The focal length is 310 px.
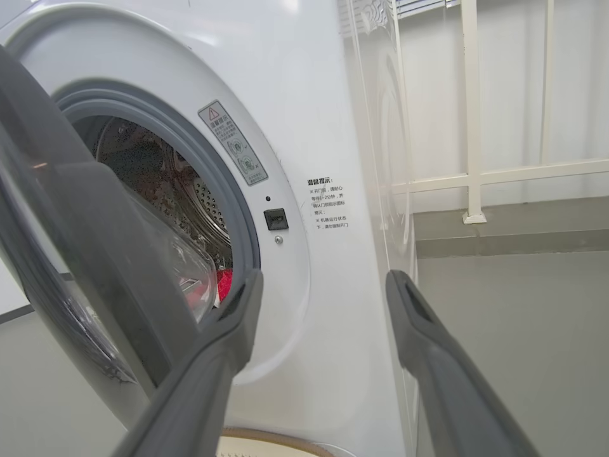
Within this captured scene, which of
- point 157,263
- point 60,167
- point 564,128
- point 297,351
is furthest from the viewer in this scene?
point 564,128

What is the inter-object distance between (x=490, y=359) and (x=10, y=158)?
0.804 m

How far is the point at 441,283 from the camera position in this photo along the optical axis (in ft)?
3.135

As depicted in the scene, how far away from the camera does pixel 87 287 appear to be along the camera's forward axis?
5.91 inches

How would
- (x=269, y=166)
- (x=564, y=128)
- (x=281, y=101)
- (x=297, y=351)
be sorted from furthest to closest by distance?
(x=564, y=128), (x=297, y=351), (x=269, y=166), (x=281, y=101)

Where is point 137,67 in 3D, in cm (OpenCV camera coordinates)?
(-15.9, -15.2, 30.6)

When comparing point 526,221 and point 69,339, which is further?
point 526,221

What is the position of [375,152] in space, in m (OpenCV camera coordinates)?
(0.066, -0.071, 0.292)

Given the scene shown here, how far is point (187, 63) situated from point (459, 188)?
1.167 m

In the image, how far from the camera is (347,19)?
231 mm

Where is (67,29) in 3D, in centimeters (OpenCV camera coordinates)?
(-23.2, -19.5, 31.3)

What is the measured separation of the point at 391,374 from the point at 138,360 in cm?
26.2

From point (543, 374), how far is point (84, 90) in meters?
0.876

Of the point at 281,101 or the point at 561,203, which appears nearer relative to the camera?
the point at 281,101

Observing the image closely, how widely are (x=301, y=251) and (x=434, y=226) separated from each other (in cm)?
101.5

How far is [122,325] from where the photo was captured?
156mm

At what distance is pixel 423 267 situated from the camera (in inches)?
42.26

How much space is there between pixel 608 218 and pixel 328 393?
111.9 cm

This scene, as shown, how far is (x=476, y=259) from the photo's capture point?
104.5cm

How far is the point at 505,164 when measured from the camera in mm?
1115

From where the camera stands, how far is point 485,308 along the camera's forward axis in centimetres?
80.2

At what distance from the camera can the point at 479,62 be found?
104.7 cm
